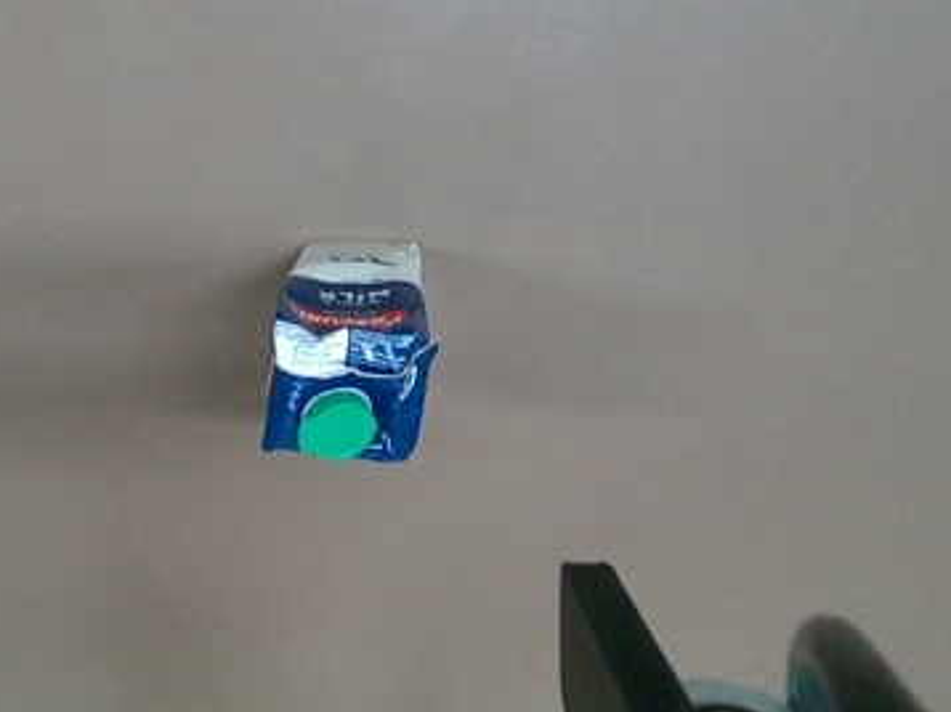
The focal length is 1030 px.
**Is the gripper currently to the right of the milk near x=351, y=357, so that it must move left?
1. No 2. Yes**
1

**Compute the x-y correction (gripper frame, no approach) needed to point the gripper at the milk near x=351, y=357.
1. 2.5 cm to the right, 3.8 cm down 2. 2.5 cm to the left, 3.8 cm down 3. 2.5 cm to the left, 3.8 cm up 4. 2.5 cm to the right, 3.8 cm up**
1

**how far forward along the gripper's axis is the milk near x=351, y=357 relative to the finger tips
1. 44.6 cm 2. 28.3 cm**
2

